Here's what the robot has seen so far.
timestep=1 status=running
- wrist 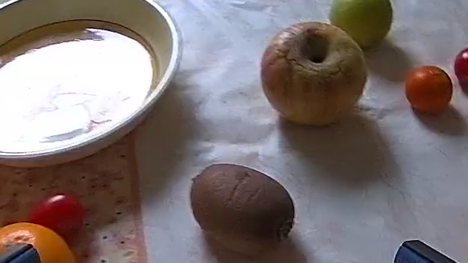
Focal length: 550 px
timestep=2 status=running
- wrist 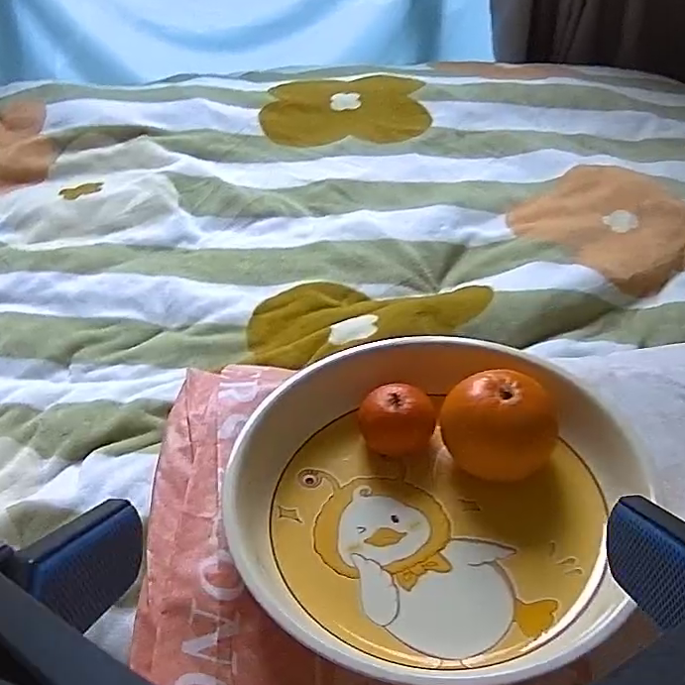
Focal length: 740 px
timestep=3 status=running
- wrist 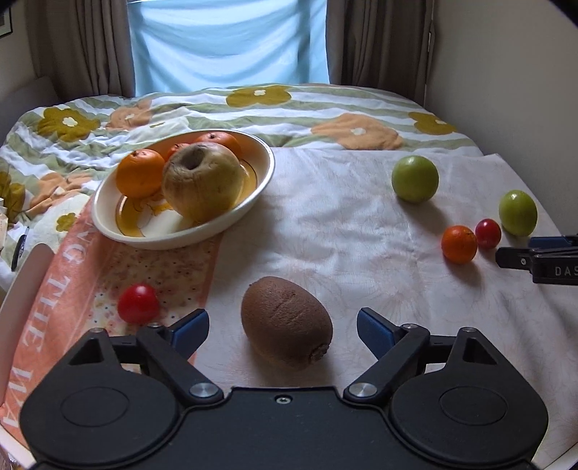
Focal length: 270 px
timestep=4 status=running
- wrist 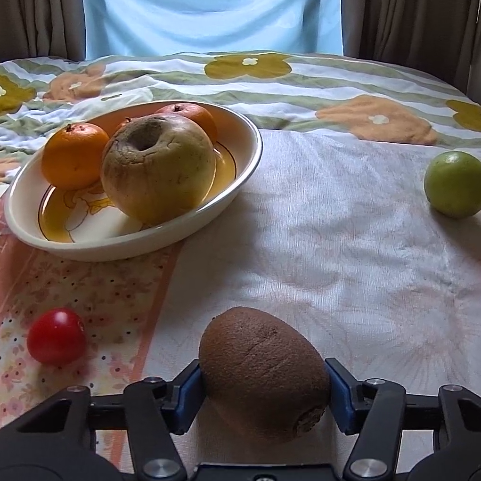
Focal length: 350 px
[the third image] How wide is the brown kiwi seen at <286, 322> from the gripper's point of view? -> ~5.9cm.
